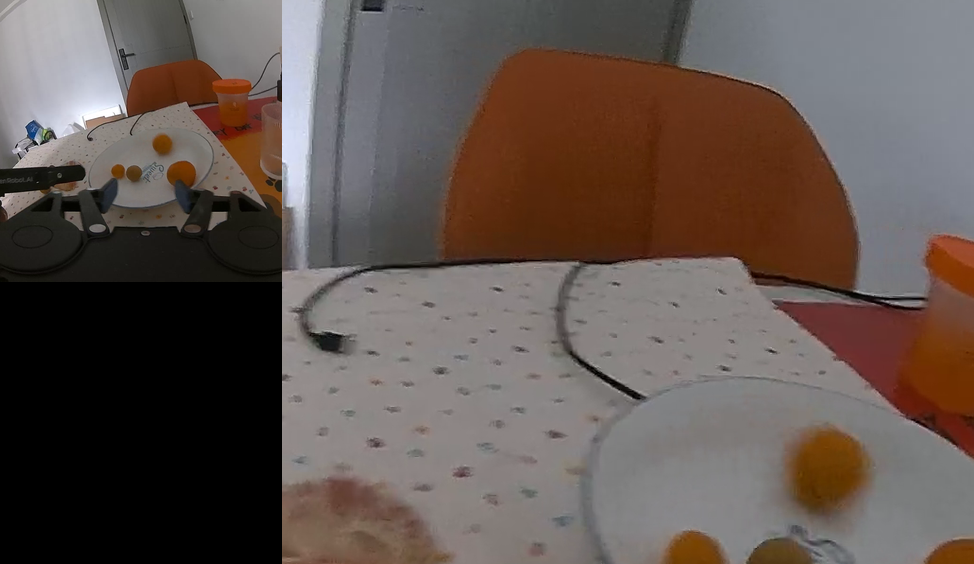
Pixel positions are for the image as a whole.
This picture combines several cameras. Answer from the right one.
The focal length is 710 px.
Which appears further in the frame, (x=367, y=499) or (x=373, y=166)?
(x=373, y=166)

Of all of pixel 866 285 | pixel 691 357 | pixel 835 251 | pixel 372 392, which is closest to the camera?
pixel 372 392

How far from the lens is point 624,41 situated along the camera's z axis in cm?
171.3

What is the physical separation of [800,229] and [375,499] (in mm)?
634

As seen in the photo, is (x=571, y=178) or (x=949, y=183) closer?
(x=571, y=178)

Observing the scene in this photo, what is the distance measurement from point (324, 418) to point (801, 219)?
0.603m

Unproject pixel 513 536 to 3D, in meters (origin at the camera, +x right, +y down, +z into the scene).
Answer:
(-0.047, 0.101, 0.268)

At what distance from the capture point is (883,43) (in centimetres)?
112.7

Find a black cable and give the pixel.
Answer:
[611, 381]

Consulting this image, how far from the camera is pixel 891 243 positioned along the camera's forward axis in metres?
1.125

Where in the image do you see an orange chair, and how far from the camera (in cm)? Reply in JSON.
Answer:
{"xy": [646, 161], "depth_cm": 78.0}

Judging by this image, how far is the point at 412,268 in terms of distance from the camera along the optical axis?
1.624ft

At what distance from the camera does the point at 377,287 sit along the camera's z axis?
46.4 centimetres

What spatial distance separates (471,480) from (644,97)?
1.879 ft

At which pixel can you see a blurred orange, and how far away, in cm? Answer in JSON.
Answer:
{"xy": [827, 468], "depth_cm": 29.7}

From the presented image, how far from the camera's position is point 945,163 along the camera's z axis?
101.6cm

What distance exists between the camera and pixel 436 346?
1.319 ft

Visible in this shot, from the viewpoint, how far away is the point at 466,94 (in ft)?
5.279

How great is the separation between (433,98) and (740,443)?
1.452 metres

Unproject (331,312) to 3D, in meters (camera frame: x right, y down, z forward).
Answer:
(-0.190, 0.013, 0.423)
